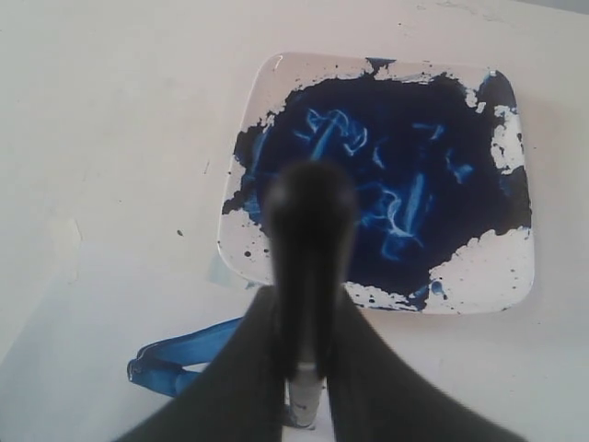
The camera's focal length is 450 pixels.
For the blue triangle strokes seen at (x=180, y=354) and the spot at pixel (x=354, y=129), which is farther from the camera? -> spot at pixel (x=354, y=129)
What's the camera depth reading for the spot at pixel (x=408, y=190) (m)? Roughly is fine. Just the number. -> 0.38
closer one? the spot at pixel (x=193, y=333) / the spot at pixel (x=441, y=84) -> spot at pixel (x=193, y=333)
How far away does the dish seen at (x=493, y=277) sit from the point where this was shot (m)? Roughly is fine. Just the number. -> 0.33
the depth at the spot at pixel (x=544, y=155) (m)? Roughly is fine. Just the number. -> 0.40
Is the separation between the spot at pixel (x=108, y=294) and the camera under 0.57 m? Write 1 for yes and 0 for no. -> 1
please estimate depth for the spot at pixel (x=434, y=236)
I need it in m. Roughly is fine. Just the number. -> 0.36
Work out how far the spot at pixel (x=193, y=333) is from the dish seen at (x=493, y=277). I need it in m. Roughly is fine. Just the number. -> 0.22
